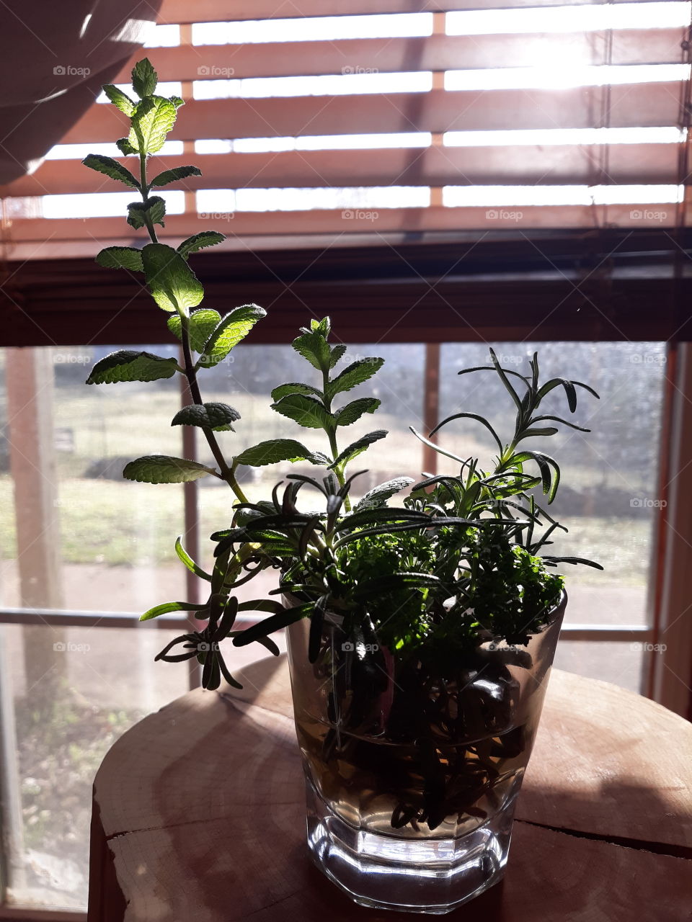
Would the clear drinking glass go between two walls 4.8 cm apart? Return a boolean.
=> False
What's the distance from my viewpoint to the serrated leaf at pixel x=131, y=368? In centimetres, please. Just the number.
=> 32.1
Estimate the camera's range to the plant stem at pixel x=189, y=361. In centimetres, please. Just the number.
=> 32.6
